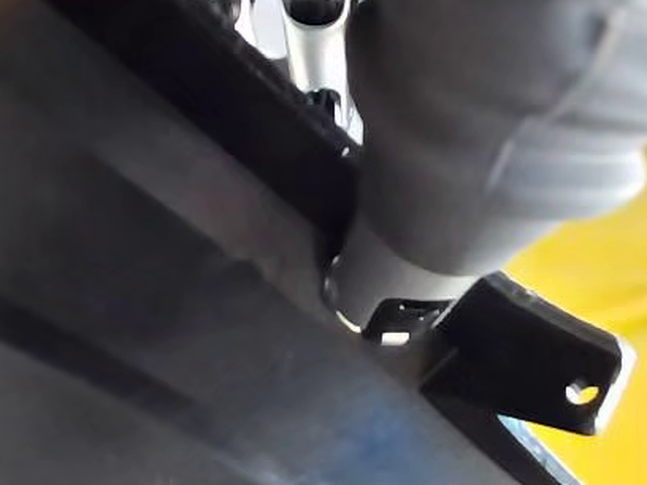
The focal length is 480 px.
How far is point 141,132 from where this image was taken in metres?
0.11

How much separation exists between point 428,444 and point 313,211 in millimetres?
75

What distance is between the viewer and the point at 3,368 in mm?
130

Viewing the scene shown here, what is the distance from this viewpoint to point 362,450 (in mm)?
134

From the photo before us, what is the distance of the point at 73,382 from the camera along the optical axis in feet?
0.46

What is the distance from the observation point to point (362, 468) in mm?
137

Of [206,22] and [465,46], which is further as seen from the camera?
[206,22]

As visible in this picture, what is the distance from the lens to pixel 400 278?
8.0cm

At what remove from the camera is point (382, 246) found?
0.254 feet

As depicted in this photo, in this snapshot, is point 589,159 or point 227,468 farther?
point 227,468

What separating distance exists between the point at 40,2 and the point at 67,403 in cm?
9.7

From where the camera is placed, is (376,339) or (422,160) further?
(376,339)

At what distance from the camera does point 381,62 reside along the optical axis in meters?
0.06

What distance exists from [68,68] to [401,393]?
109 millimetres

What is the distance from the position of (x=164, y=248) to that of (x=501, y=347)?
85mm

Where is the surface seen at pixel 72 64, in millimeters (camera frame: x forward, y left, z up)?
(115, 55, 40)

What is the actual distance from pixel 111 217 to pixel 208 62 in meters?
0.06

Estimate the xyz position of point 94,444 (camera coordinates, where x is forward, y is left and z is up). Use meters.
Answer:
(0.135, 0.060, -0.053)

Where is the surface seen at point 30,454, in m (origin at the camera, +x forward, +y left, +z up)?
(0.130, 0.072, -0.053)

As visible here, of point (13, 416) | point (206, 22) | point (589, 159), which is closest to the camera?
point (589, 159)

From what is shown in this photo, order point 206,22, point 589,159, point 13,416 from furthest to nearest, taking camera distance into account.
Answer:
point 13,416, point 206,22, point 589,159

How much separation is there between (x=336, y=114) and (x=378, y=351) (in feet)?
0.22

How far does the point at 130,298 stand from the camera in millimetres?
154
